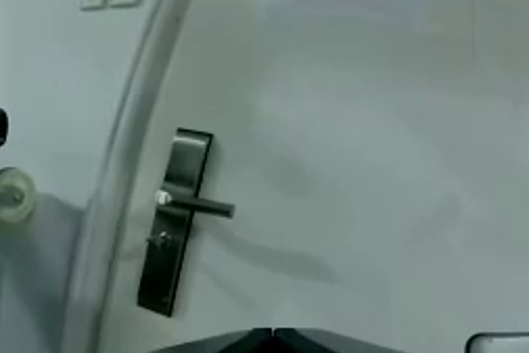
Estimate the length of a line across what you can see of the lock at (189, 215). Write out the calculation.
Real size ≈ 31.8 cm
Edge pixels: (160, 315), (212, 141)
Size in pixels = √((212 − 160)² + (315 − 141)²) = 182 px
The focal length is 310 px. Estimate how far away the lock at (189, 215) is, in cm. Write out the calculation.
Depth = focal length × real size ÷ size in pixels = 310 × 31.8 ÷ 182 = 54.2 cm
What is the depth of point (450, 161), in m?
0.462
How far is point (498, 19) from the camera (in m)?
0.480
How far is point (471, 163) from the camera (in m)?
0.455
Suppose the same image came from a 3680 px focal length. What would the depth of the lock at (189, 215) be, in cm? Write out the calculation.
Depth = focal length × real size ÷ size in pixels = 3680 × 31.8 ÷ 182 = 643.0 cm
